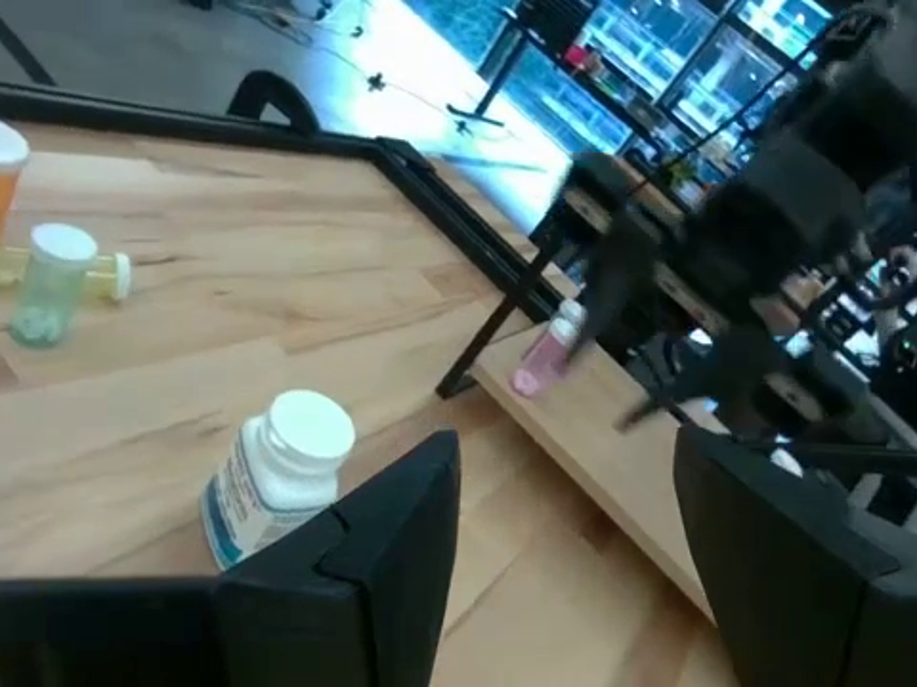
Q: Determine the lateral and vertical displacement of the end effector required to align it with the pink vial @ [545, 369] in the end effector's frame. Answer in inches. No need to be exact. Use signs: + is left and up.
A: (-1, -5)
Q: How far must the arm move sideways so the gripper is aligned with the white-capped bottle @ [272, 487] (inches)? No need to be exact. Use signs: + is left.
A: 4
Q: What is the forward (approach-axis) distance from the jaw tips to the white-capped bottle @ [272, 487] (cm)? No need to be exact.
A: 13
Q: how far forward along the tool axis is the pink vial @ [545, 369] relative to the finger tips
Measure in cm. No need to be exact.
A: 34
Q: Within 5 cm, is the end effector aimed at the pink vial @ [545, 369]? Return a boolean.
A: false
